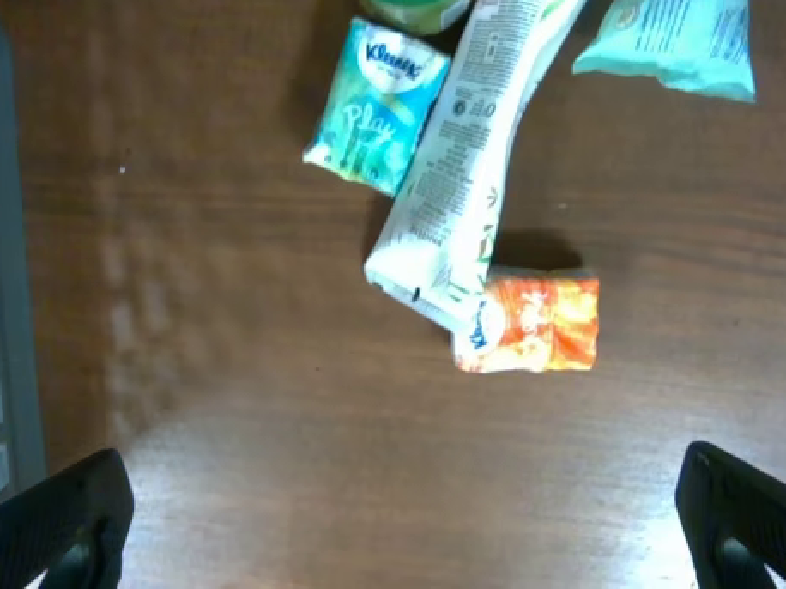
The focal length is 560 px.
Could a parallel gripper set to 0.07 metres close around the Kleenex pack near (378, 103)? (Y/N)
Y
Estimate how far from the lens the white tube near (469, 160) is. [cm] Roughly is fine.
26 centimetres
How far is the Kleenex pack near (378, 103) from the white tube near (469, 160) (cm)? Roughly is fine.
5 centimetres
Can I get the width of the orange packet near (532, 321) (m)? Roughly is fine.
0.06 metres
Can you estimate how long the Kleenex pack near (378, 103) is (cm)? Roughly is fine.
8 centimetres
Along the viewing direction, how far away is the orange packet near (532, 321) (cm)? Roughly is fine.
29 centimetres
